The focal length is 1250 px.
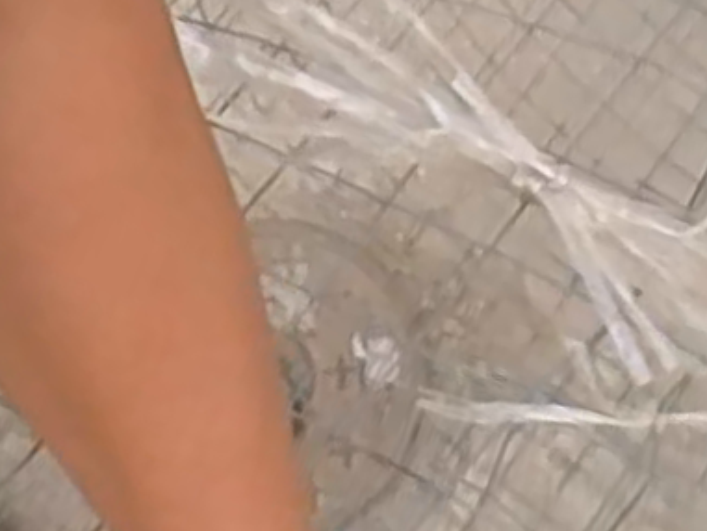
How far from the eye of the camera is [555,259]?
117.2cm

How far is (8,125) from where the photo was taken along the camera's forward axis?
0.956 ft

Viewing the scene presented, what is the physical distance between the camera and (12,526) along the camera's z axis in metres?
1.123

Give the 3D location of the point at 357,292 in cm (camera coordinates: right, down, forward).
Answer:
(0.4, 2.6, 120.6)

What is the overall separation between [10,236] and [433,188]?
903 mm

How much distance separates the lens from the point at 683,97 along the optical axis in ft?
3.890

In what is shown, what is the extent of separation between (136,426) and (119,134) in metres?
0.075

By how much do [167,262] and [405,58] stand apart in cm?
26.7

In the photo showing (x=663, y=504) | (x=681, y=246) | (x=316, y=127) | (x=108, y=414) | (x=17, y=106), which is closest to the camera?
(x=17, y=106)

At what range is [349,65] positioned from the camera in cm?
55.5

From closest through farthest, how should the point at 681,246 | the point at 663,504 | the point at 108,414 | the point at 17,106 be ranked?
the point at 17,106 < the point at 108,414 < the point at 681,246 < the point at 663,504

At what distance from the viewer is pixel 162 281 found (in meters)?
0.311

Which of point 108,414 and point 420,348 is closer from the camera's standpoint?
point 108,414

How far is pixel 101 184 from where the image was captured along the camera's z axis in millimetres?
299

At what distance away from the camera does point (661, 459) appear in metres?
1.179

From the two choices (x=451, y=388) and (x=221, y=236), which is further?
(x=451, y=388)

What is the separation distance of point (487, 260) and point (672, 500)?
27.7 cm

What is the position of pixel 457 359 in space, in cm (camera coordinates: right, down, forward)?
(9.8, 8.8, 118.0)

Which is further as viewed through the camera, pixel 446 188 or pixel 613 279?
pixel 446 188

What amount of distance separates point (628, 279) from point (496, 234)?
0.686 m

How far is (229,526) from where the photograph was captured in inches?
13.27

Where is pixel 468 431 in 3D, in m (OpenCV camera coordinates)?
(0.106, 0.153, 1.160)

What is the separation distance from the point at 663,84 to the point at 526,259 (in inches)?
8.59
